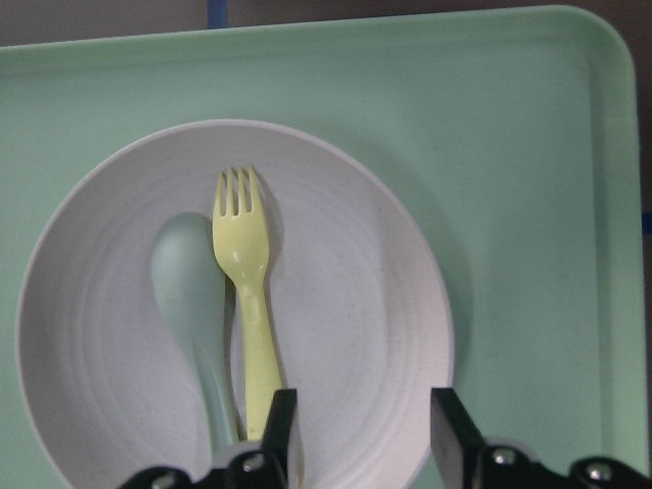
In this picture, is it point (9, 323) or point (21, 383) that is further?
point (9, 323)

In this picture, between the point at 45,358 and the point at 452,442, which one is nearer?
the point at 452,442

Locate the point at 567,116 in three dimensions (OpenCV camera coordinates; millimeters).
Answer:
(113, -61, 222)

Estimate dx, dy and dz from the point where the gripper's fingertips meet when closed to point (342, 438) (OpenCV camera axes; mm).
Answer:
(-5, 33, 63)

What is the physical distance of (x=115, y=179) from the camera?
0.719 ft

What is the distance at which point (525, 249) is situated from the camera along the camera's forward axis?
223mm

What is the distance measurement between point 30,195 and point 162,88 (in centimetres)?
9.0

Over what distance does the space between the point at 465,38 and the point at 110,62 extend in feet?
0.585

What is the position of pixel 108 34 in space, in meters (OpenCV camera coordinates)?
(-0.113, -0.110, 0.244)

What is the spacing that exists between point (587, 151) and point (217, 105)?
0.180m

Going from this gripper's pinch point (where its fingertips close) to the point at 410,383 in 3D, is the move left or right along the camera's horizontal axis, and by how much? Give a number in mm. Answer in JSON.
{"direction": "right", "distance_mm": 25}

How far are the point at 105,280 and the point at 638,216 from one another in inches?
9.94

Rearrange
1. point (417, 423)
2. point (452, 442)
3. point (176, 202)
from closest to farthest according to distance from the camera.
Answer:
point (452, 442) → point (417, 423) → point (176, 202)

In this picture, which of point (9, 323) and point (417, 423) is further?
point (9, 323)

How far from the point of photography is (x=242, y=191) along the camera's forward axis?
224 millimetres

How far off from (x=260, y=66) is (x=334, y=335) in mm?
138

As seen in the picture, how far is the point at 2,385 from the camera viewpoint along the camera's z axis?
0.247 meters

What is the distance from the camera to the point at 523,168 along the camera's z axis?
22.3 cm

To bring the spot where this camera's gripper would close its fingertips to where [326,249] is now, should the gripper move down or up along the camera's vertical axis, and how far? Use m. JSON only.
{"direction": "up", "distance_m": 0.056}

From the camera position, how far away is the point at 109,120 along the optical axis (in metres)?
0.243

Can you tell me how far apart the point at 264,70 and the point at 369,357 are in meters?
0.149

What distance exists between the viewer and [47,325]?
22.3 centimetres

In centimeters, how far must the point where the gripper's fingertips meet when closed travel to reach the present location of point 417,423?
5.9

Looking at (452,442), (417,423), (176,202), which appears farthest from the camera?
(176,202)

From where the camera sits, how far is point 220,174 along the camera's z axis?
0.741 feet

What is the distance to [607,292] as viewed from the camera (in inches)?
8.59

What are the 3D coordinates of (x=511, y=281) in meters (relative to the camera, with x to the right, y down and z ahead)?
(0.087, 0.017, 0.223)
